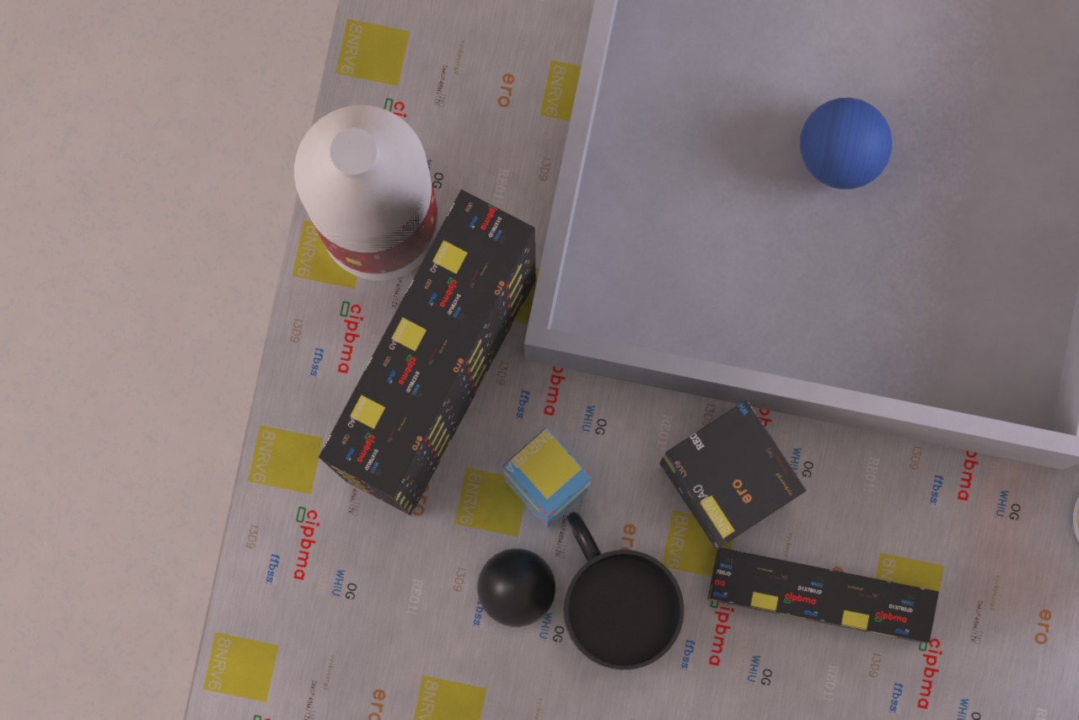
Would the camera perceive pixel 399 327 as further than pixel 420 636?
No

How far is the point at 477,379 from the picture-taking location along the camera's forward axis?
2.153m

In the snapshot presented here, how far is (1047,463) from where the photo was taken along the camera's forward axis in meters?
2.182

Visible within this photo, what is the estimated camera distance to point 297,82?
9.664 feet

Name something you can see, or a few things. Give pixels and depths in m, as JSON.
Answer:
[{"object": "ball", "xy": [845, 143], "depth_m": 2.162}]

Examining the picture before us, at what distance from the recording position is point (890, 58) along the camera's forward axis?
87.99 inches

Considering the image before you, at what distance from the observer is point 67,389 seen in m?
2.917

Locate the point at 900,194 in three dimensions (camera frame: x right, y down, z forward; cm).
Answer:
(26.6, -12.2, 222.5)

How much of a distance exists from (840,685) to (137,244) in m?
1.017

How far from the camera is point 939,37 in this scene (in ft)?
7.337

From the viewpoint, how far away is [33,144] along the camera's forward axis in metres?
2.940

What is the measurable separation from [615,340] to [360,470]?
0.340m

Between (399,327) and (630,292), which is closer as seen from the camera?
(399,327)

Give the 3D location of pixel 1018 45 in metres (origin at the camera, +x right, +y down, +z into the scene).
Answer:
(0.354, -0.232, 2.236)

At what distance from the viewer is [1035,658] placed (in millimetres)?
2195

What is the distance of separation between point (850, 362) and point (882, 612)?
0.620ft

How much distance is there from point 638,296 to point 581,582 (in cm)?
21.4
